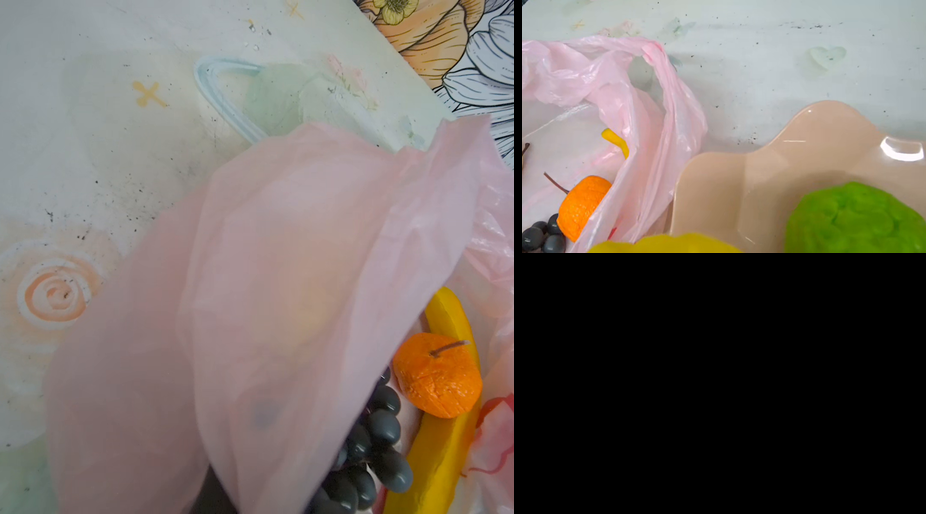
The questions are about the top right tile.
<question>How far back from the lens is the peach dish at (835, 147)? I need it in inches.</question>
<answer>7.7 in.</answer>
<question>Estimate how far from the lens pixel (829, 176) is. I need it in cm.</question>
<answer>19.8 cm.</answer>
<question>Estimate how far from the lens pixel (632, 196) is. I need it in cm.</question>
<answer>17.4 cm.</answer>
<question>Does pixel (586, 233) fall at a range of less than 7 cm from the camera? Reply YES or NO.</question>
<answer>NO.</answer>
